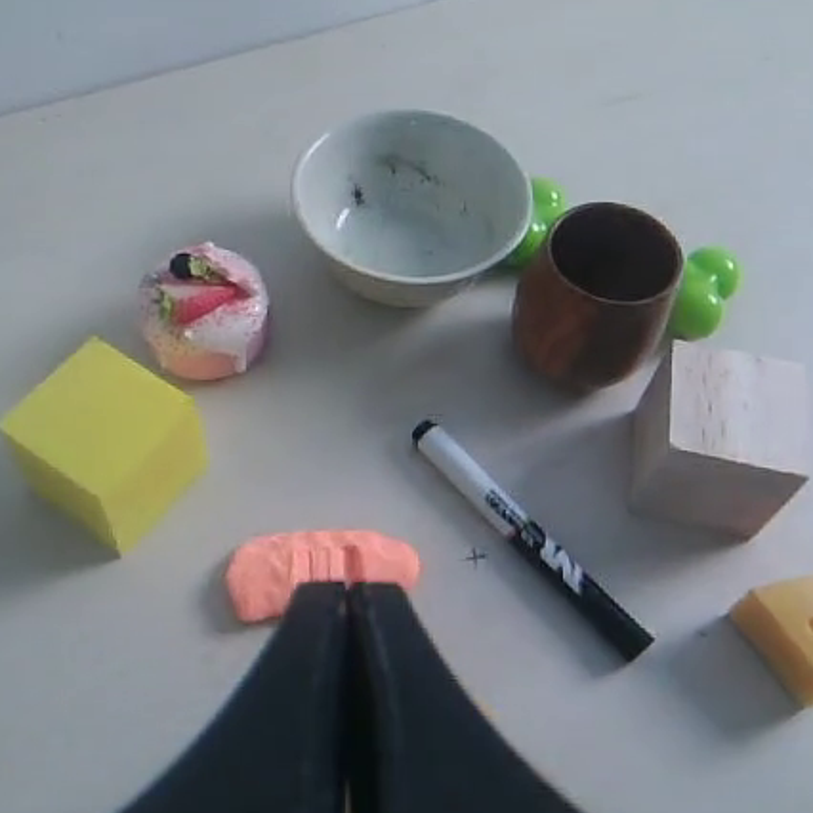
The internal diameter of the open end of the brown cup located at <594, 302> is 6.1 centimeters.
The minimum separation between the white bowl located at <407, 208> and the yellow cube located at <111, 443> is 10.3 centimeters.
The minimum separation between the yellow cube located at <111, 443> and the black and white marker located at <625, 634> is 10.1 centimeters.
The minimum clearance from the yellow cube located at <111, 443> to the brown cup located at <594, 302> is 16.3 centimeters.
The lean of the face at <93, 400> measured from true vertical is 90 degrees.
